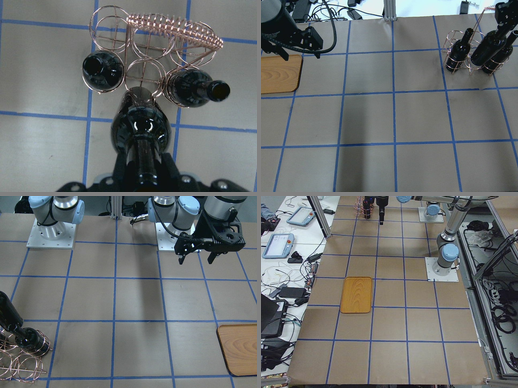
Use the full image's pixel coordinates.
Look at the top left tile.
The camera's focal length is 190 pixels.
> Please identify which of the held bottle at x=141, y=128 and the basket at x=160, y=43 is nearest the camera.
The held bottle
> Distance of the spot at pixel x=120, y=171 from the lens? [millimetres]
Around 125 millimetres
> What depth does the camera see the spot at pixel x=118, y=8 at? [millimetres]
Around 469 millimetres
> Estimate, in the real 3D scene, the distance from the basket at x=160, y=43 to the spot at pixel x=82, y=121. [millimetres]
Around 289 millimetres
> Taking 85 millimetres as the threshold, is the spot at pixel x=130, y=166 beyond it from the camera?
Yes
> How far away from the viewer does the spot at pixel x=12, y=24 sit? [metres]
Around 0.470 metres
